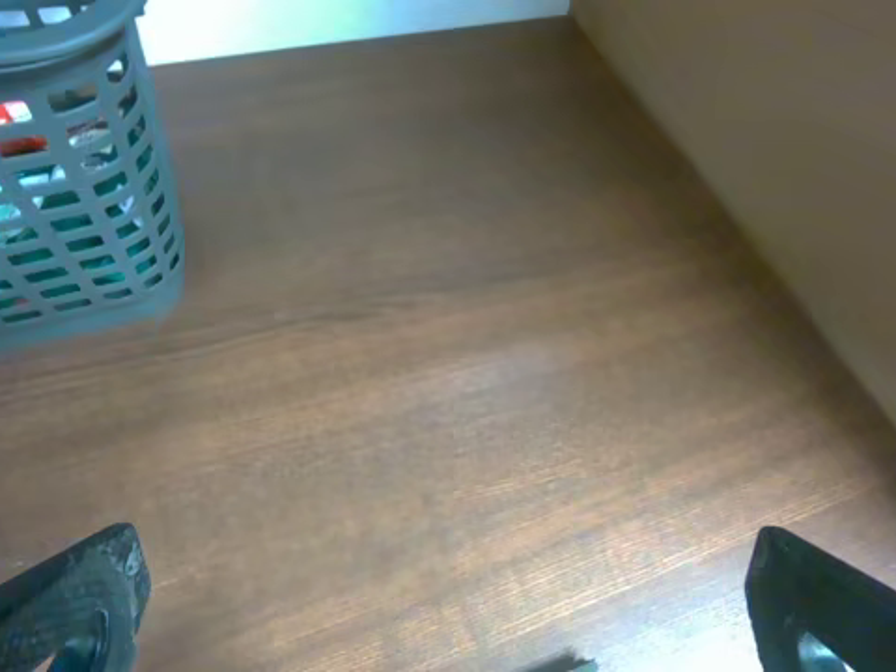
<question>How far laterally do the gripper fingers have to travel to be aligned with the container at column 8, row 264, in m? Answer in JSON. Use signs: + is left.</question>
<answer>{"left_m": 0.300}</answer>
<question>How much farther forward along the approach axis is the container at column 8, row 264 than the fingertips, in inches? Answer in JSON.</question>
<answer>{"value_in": 12.4}</answer>
